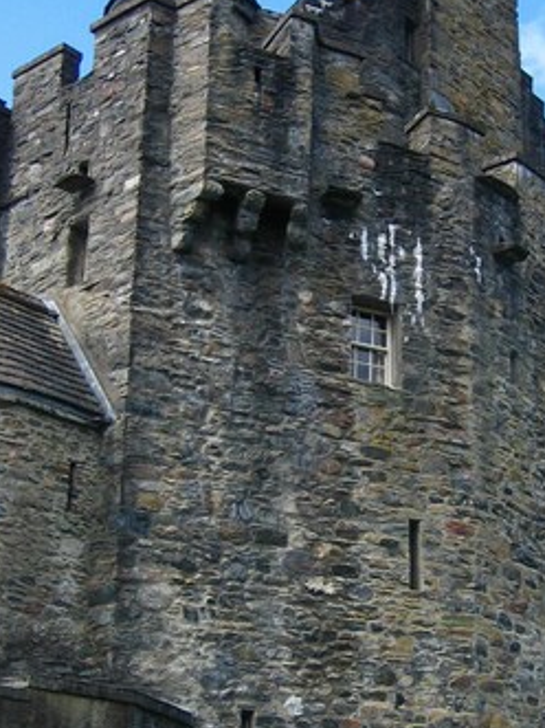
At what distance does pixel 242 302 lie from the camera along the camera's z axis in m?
17.0

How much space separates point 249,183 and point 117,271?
1.63 metres

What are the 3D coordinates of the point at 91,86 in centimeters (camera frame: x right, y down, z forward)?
(-199, -304, 1831)

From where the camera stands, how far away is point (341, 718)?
51.4 ft

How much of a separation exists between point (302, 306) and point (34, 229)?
11.0ft

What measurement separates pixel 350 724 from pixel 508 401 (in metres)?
4.31

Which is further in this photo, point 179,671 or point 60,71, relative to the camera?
point 60,71

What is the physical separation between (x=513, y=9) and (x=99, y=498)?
32.3ft

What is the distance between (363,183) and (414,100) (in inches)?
110

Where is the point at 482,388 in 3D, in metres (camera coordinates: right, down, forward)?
(2.27, 0.26, 17.55)

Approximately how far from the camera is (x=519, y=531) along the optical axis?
17.6 meters

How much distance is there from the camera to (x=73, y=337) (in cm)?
1698

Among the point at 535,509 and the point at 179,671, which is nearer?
the point at 179,671

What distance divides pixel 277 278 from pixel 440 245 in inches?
77.1

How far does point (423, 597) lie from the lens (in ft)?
53.7

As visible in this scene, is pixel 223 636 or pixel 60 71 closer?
pixel 223 636

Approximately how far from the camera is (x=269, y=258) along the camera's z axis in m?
17.3

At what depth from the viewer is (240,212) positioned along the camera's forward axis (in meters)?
16.9

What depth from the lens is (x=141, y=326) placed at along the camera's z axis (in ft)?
53.9

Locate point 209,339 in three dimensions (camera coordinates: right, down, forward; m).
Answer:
(-0.63, -0.24, 16.68)

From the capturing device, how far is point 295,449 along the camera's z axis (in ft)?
54.3
